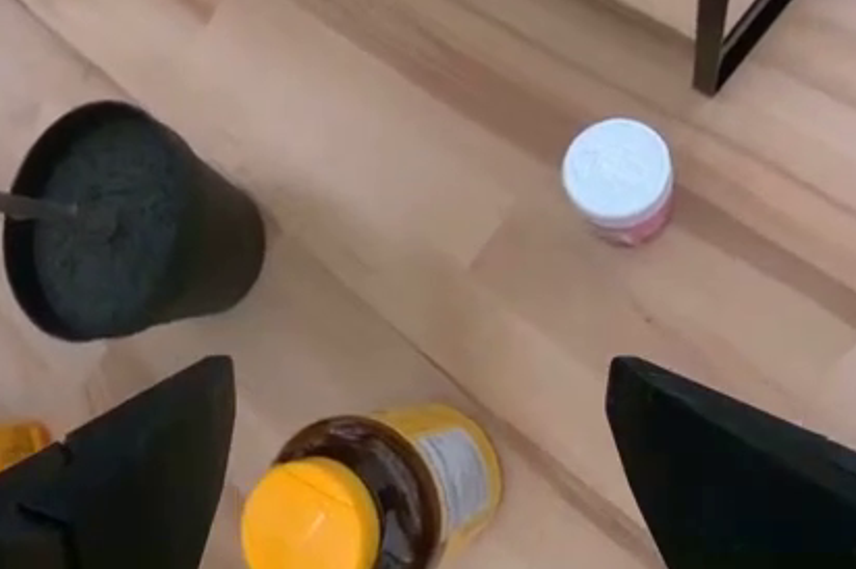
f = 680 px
> How wide must the gripper open to fit around the black plant pot at (x=131, y=268) (mm)?
It's about 126 mm across.
> How far is the yellow cap at (x=312, y=518) from where the picture was taken (mm)?
219 mm, roughly.
> Tell me how far into the scene the black plant pot at (x=131, y=268) sits, measured from the camera. I need it in mm.
334 mm or so.
> the white bottle cap at (x=616, y=160), width
I need it in mm.
38 mm or so.
> Compute the depth of the white bottle cap at (x=616, y=160) in camera coordinates. I need it in mm.
Around 249 mm.
